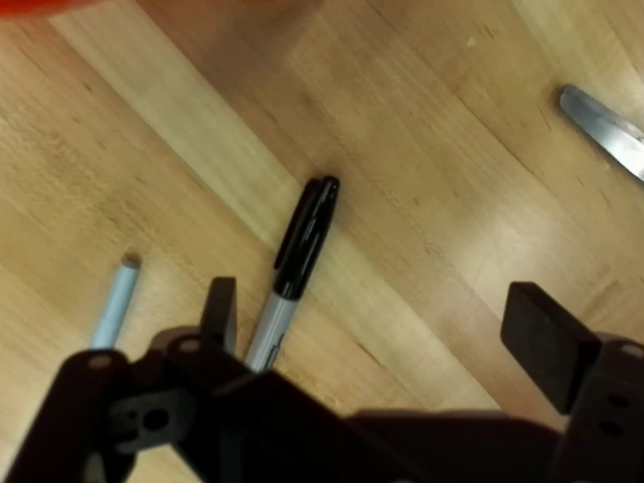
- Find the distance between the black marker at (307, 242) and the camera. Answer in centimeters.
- roughly 19cm
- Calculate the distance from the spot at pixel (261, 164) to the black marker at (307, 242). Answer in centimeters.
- roughly 4cm
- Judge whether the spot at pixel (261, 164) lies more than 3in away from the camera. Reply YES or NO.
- YES
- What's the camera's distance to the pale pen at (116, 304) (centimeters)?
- roughly 18cm
